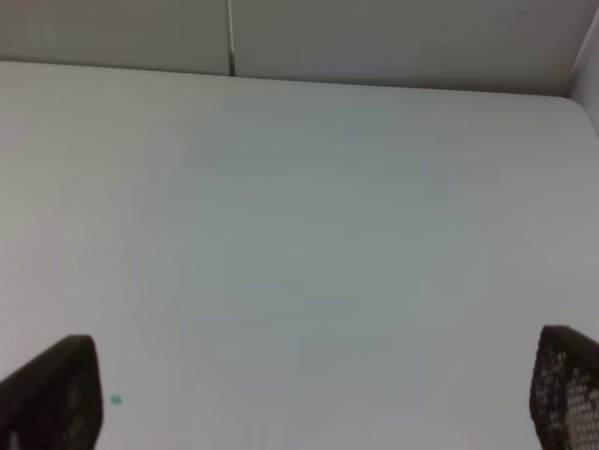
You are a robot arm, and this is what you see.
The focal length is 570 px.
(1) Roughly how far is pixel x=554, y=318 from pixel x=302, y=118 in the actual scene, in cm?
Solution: ~31.8 centimetres
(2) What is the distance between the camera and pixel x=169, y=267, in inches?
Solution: About 18.4 inches from the camera.
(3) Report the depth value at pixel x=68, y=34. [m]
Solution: Around 0.674 metres.
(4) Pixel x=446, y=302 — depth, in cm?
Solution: About 45.7 centimetres.
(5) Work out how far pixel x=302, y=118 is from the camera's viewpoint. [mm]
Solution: Pixel x=302, y=118 sits about 616 millimetres away.
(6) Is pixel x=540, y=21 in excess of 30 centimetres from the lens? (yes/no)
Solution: Yes
